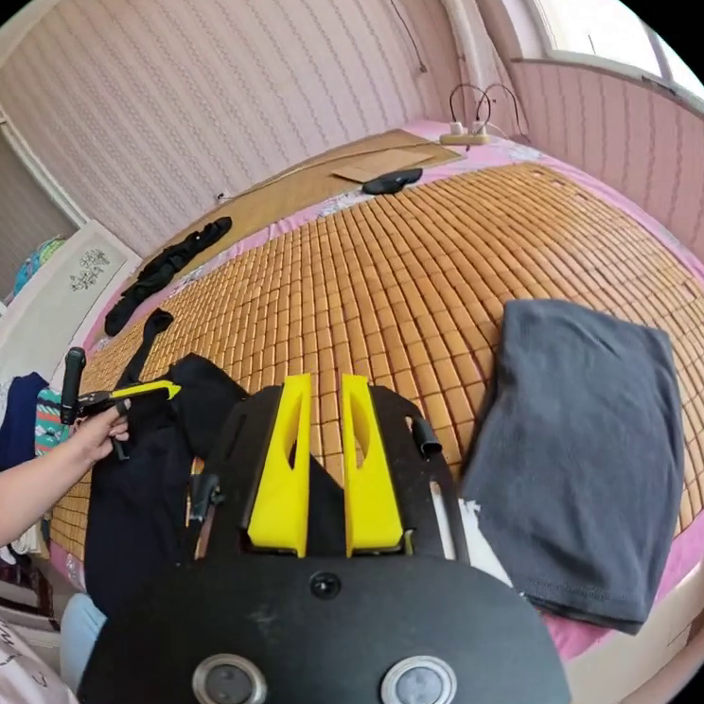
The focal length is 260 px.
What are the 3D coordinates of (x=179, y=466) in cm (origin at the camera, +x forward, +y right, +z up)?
(30.9, -24.9, -16.4)

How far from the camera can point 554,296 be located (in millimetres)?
283

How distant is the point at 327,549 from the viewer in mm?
197

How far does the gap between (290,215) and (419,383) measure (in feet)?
2.265

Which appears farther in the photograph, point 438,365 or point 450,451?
point 438,365

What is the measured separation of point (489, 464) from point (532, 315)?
0.164 metres

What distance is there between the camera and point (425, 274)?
38.0 cm

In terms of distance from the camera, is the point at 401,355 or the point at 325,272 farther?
the point at 325,272

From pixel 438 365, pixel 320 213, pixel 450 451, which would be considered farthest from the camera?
pixel 320 213

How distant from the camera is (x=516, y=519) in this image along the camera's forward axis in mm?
161

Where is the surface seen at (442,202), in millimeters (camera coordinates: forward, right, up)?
(499, 193, 315)

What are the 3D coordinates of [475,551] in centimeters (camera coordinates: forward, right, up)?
(5.2, 3.3, -4.9)

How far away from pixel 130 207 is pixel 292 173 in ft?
3.579

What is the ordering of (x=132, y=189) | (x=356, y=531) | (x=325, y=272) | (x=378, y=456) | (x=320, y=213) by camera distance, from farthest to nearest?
(x=132, y=189)
(x=320, y=213)
(x=325, y=272)
(x=378, y=456)
(x=356, y=531)

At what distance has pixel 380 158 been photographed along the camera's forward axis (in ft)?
2.705

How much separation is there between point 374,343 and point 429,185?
19.17 inches

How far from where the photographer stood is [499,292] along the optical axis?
0.316 meters

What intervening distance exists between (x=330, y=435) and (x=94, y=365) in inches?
43.74

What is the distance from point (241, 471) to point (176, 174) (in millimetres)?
1797

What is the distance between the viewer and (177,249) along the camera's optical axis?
2.935 ft

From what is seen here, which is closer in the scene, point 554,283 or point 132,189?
point 554,283

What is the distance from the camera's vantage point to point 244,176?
1.254 meters

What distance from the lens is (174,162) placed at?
1.083m
